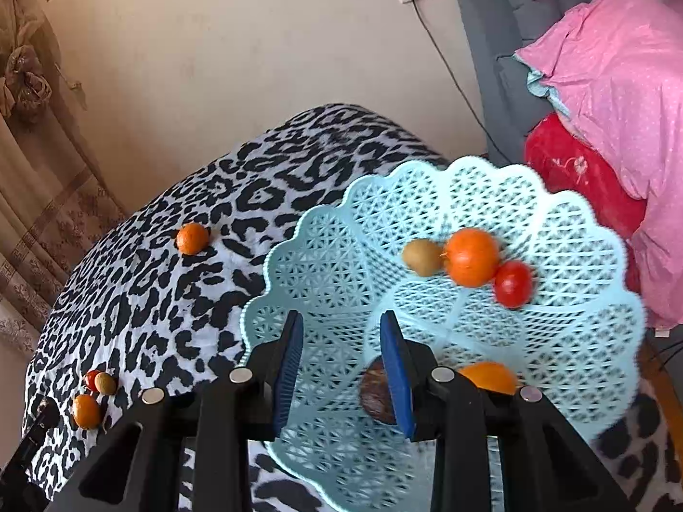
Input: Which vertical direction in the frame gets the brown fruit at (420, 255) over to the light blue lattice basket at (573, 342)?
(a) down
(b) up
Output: (a) down
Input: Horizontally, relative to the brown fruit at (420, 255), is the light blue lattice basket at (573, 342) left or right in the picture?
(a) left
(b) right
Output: (b) right
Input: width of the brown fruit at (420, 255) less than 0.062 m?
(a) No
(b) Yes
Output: (b) Yes
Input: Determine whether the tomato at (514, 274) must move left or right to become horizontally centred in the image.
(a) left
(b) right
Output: (a) left
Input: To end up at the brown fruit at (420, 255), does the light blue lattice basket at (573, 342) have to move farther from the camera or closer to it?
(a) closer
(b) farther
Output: (b) farther
